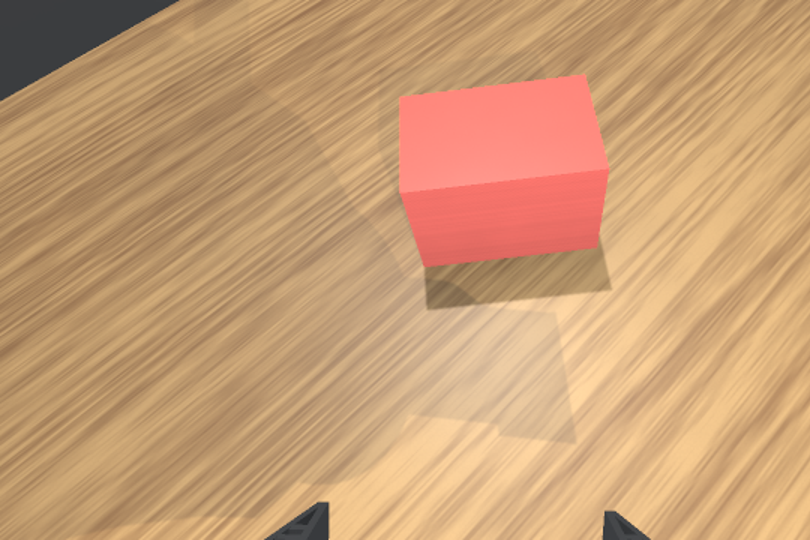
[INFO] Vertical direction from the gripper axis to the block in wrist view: up
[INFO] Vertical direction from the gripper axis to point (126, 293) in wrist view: up
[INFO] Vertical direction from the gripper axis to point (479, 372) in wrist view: up
